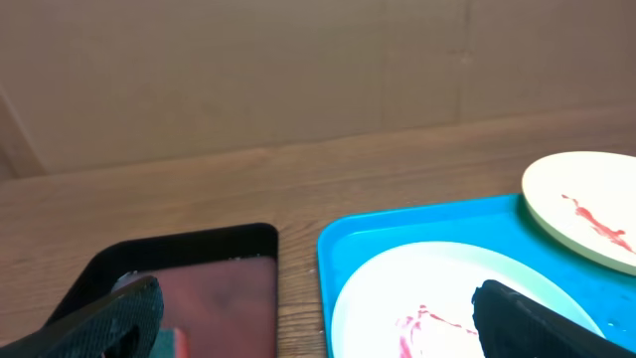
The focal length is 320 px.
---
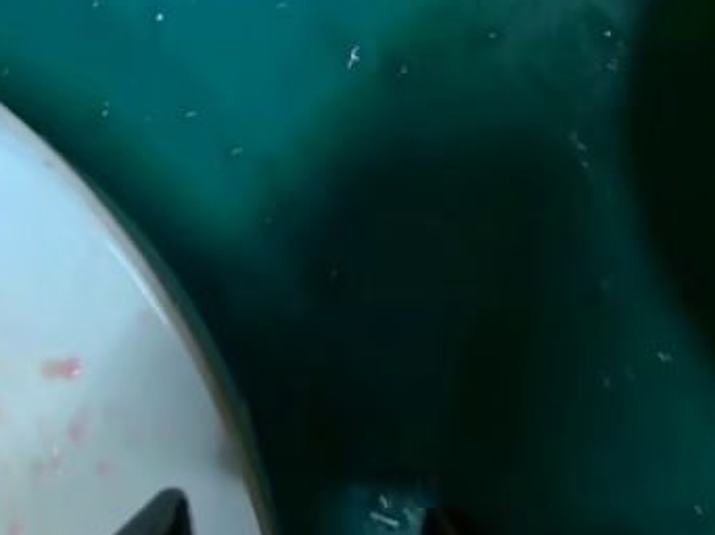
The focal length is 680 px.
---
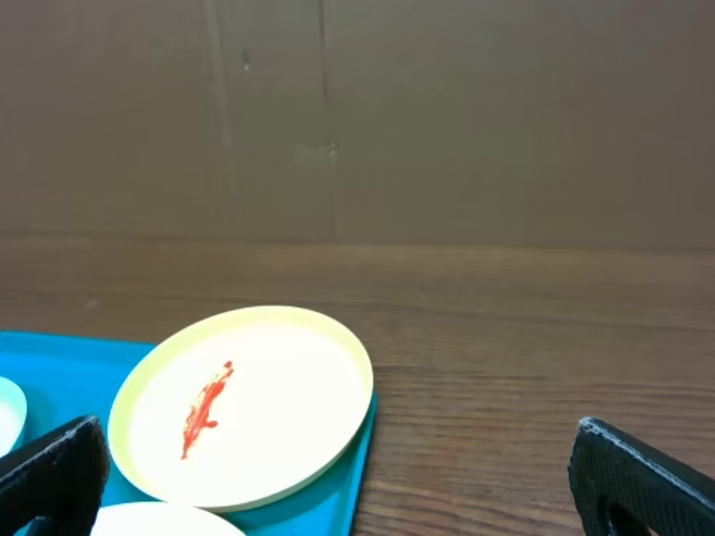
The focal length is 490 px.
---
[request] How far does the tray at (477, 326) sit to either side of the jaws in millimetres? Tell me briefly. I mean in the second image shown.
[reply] Approximately 24 millimetres to the right.
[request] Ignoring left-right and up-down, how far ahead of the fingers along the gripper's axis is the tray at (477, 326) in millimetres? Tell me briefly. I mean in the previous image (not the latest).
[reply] 12 millimetres in the pointing direction.
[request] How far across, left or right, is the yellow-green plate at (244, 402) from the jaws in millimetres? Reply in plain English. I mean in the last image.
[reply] Roughly 72 millimetres to the left for the yellow-green plate at (244, 402).
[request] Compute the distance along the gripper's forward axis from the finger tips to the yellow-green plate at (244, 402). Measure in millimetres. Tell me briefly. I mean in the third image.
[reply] 221 millimetres along the approach axis.
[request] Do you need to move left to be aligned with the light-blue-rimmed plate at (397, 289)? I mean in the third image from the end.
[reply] No.
